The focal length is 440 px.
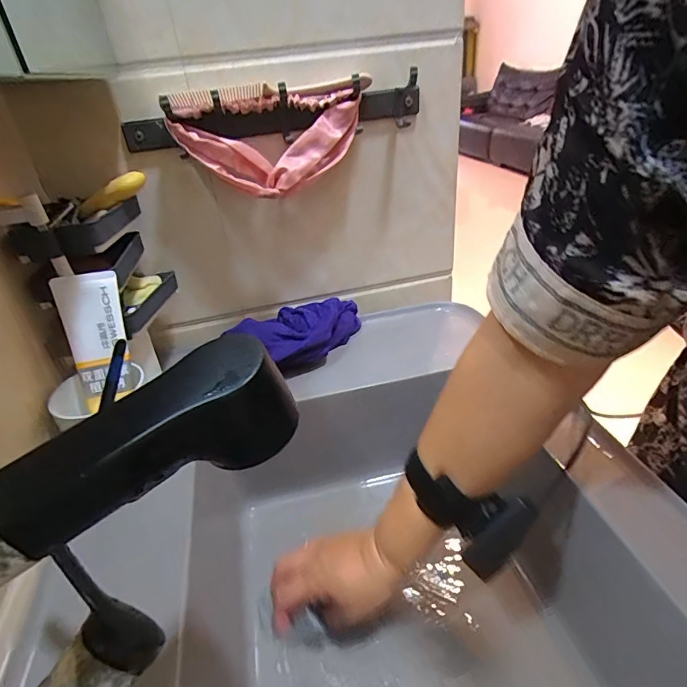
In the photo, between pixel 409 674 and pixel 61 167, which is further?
pixel 61 167

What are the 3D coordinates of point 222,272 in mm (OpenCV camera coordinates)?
(-161, -95, 589)

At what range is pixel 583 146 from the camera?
218 mm

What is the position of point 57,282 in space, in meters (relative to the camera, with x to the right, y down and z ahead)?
(-0.256, -0.055, 0.395)

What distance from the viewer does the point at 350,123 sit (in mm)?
501

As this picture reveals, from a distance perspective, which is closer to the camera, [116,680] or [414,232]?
[116,680]

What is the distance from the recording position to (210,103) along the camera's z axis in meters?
0.45

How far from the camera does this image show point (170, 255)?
0.56 meters

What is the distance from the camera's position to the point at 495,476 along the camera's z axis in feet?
1.11

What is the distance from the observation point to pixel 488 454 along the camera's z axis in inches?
12.95

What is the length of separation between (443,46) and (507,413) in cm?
43.8

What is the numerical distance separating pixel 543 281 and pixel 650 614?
30.4 cm

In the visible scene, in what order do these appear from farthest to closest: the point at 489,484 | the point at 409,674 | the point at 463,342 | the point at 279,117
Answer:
the point at 463,342
the point at 279,117
the point at 409,674
the point at 489,484

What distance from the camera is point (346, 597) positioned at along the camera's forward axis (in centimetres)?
38.4

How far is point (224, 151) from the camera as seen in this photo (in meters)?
0.48

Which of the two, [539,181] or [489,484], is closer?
[539,181]

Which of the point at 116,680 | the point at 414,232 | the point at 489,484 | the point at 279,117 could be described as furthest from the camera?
the point at 414,232

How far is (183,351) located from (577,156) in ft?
1.73

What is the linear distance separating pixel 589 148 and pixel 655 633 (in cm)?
37.3

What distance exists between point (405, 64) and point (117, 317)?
42.5 centimetres

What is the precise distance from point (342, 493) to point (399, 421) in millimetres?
115

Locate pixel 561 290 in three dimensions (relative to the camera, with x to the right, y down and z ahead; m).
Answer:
(0.125, -0.030, 0.252)

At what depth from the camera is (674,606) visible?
35.1cm
